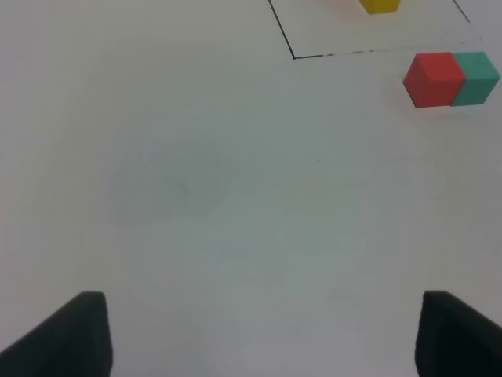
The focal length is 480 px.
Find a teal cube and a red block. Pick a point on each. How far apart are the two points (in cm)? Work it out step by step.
Teal cube: pixel (481, 75), depth ≈ 46.0 cm
Red block: pixel (434, 80), depth ≈ 45.4 cm
Difference in the image plane ≈ 4.7 cm
Depth difference = 46.0 − 45.4 = 0.6 cm
Straight-line distance = √(difference in the image plane² + depth difference²) = √(4.7² + 0.6²) = 4.7 cm
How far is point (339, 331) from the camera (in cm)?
34.3
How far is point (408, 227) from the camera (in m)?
0.398
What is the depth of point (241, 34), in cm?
52.5
